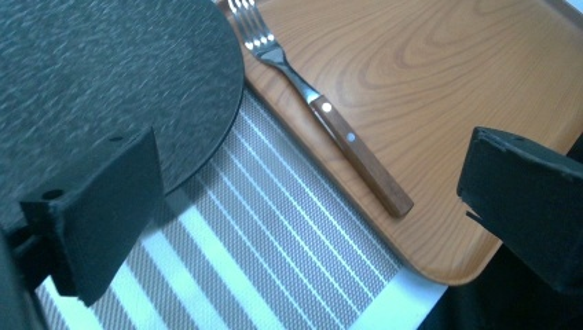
Given 4.8 cm, is the spot at pixel (565,206) nearer the camera than that? True or false? -> false
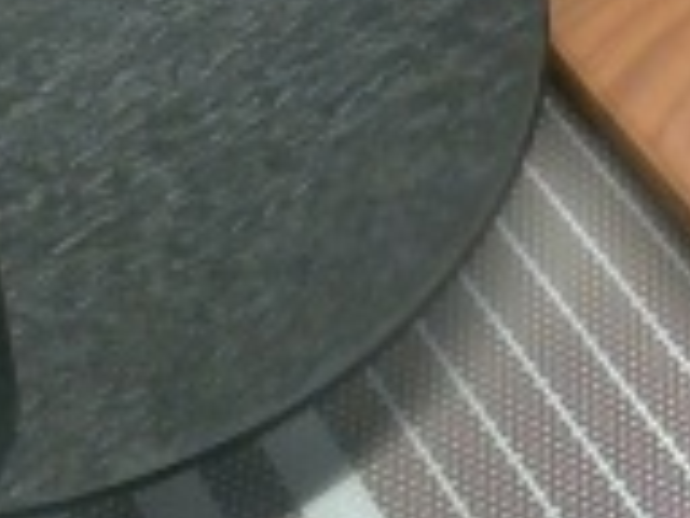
Given 60 cm, is the spot at pixel (191,8) nearer the camera than that? True or false? -> true
